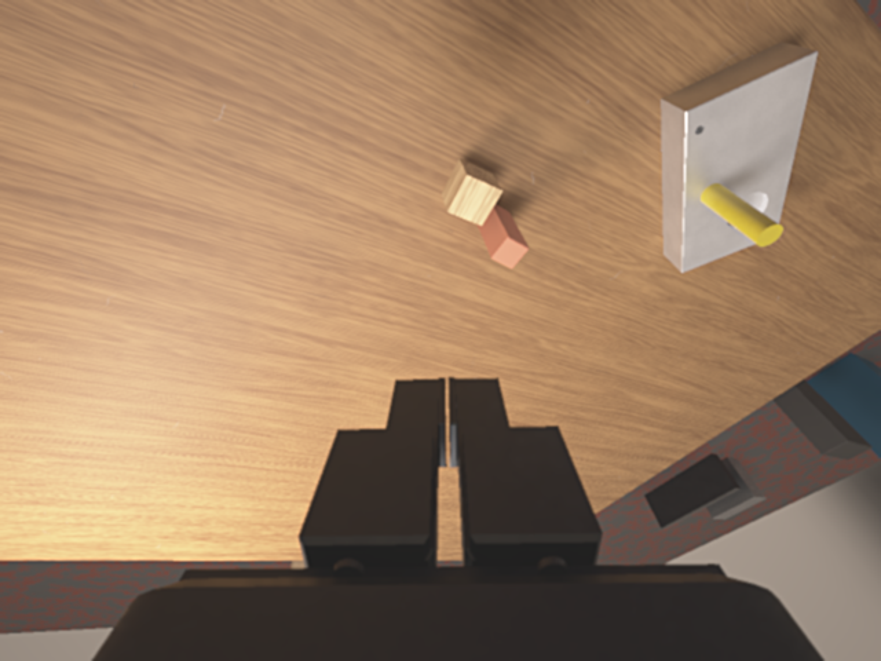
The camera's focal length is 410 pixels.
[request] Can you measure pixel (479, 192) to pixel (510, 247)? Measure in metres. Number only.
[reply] 0.041
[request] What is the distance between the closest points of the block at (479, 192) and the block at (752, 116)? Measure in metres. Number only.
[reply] 0.118
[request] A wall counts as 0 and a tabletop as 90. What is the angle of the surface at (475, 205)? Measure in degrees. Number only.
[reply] 90
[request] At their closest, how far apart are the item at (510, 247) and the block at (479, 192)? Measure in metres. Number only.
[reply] 0.008
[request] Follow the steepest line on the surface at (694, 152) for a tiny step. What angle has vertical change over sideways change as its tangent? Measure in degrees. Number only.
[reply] 0
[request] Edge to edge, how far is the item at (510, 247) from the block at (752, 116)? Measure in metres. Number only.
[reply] 0.115
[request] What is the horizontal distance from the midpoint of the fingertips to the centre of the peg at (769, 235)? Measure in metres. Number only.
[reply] 0.218
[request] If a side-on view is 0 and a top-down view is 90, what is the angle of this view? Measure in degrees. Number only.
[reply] 45
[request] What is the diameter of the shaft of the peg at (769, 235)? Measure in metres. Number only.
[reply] 0.015
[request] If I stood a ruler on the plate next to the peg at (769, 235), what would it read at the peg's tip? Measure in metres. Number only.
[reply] 0.058
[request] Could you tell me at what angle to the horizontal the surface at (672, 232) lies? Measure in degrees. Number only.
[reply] 90
